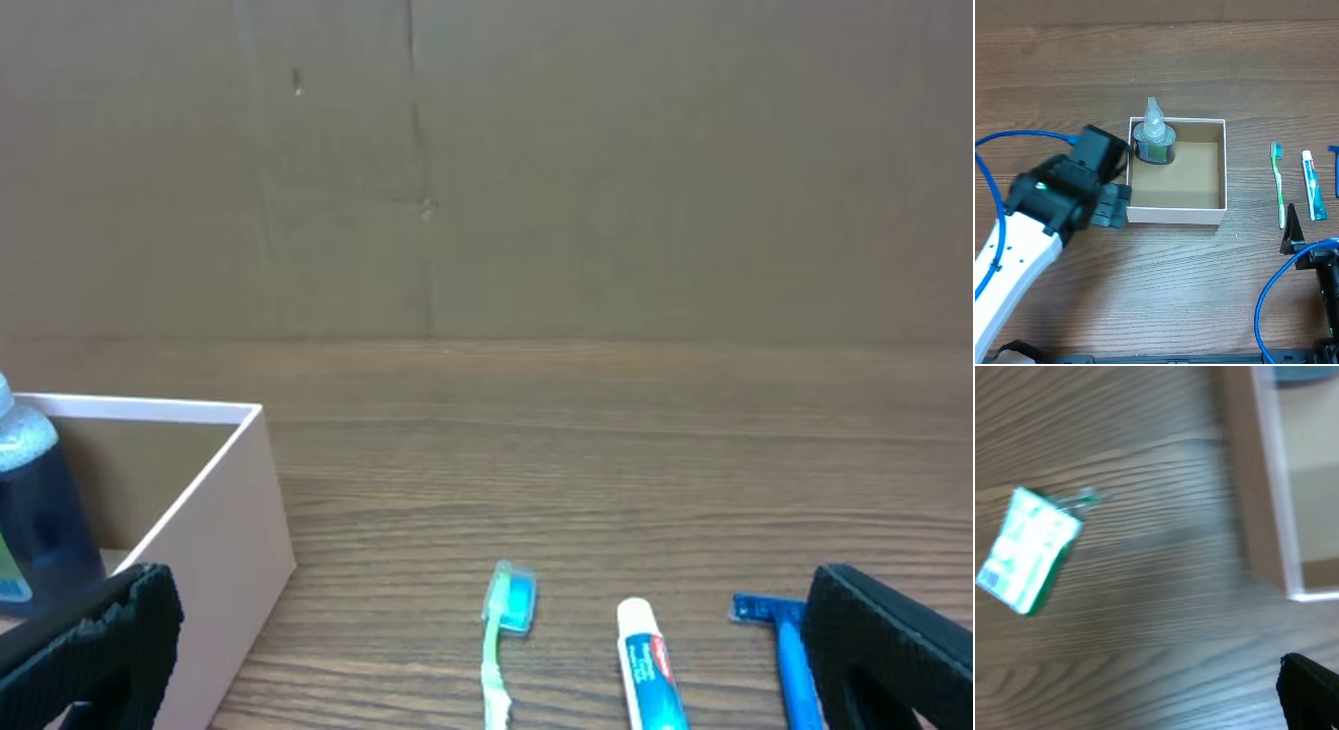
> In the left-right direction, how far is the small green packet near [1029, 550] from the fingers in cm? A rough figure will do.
left by 7 cm
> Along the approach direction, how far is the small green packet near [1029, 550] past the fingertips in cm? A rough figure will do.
15 cm
